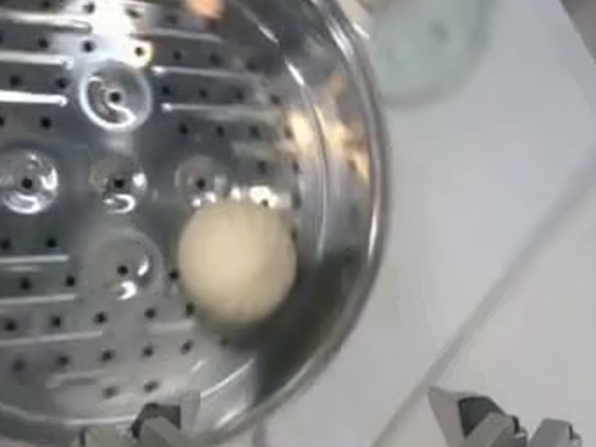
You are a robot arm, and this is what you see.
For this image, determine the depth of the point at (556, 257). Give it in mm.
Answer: 606mm
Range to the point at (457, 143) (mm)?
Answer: 598mm
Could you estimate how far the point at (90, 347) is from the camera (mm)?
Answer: 338mm
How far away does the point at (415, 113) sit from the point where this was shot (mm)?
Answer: 581mm
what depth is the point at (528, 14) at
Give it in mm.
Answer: 650mm
